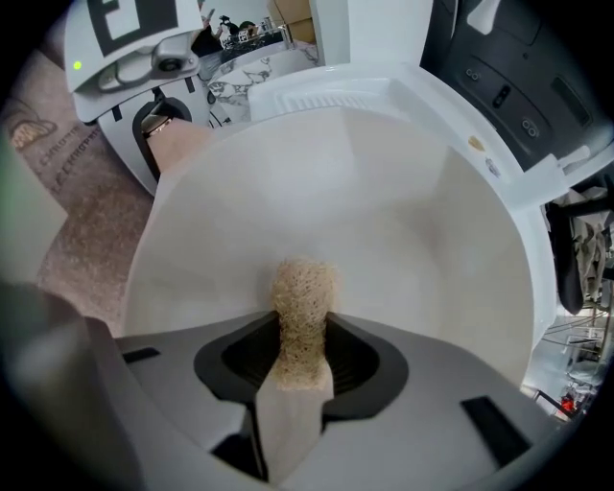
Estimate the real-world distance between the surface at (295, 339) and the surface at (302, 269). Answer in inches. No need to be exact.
2 in.
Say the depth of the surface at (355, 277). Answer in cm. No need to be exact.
14 cm.
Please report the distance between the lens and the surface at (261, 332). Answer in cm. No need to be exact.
7 cm.
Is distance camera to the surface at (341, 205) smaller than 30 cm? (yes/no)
Yes.
